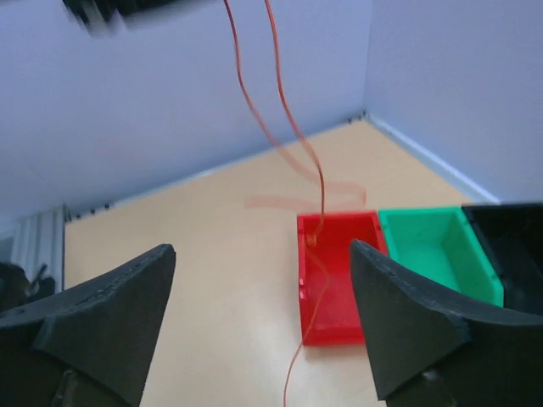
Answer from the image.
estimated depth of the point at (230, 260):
0.556 m.
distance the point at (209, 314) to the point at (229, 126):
0.417 m.
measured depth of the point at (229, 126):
0.740 m.
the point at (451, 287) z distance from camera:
0.477 m.
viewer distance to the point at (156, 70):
0.605 m.
